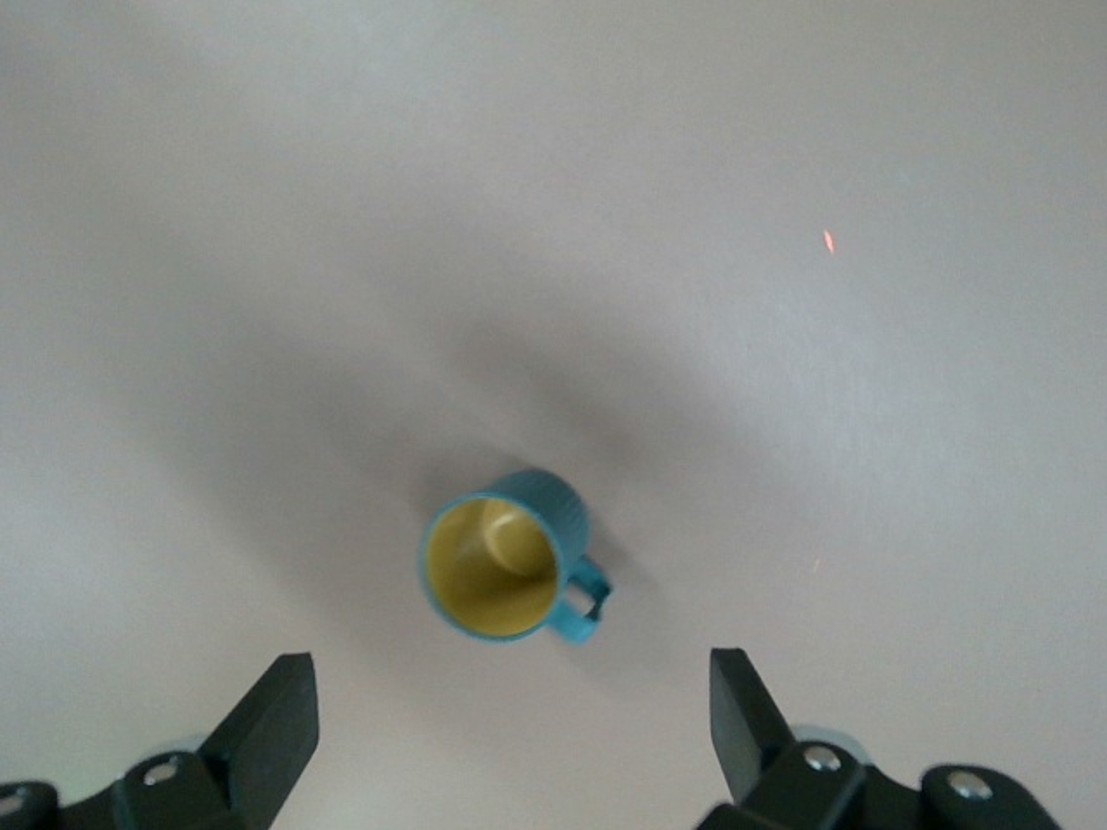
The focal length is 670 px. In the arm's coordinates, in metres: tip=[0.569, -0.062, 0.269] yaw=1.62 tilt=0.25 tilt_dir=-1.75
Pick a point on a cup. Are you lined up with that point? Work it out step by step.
Cup: at (505, 566)
Where the gripper would land: (639, 483)
Error right in the picture ≈ -0.081 m
Error up in the picture ≈ -0.049 m
Picture right, in the arm's axes = (cos(yaw), sin(yaw)) = (cos(1.62), sin(1.62)) = (-0.049, 0.999)
Picture up, in the arm's axes = (-sin(yaw), cos(yaw)) = (-0.999, -0.049)
Move = error right × picture right + error up × picture up = -0.081 × (-0.049, 0.999) + (-0.049) × (-0.999, -0.049) = (0.053, -0.079) m
Target = tip + move = (0.569, -0.062) + (0.053, -0.079) = (0.622, -0.141) m
Distance to move = √(0.053² + (-0.079)²) = 0.095 m
Lined up (within 0.02 m)? 0.095 ≥ 0.02, so no
